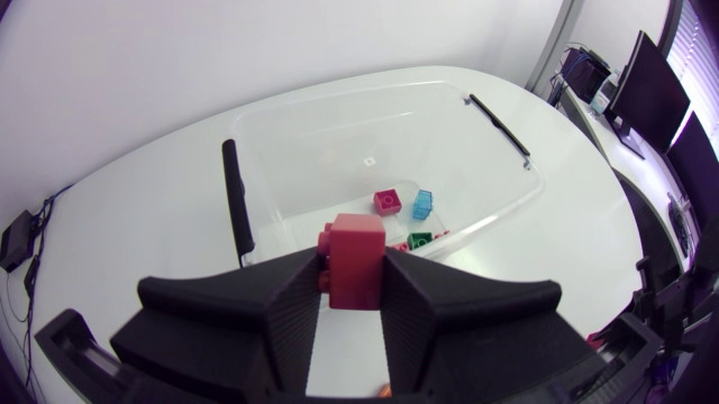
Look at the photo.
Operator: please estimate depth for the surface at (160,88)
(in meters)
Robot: around 0.381 meters
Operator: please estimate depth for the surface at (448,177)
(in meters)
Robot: around 0.352 meters
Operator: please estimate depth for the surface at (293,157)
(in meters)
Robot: around 0.282 meters
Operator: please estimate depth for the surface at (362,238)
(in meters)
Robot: around 0.089 meters
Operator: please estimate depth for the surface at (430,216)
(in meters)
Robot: around 0.379 meters
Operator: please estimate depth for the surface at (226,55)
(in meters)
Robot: around 0.419 meters
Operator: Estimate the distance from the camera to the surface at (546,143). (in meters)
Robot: around 0.536 meters
